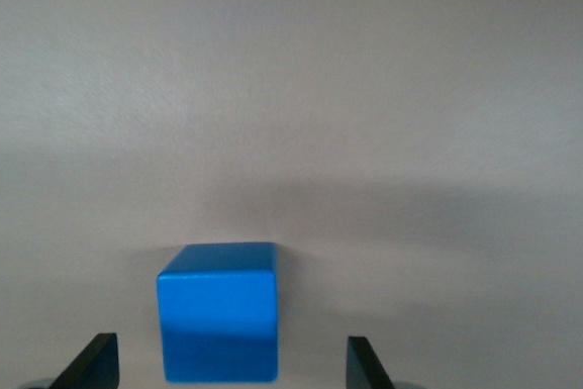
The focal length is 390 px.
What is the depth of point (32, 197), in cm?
20.8
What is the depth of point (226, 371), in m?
0.162
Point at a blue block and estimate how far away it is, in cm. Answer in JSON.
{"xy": [219, 312], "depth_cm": 15.9}
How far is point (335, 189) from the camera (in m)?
0.201
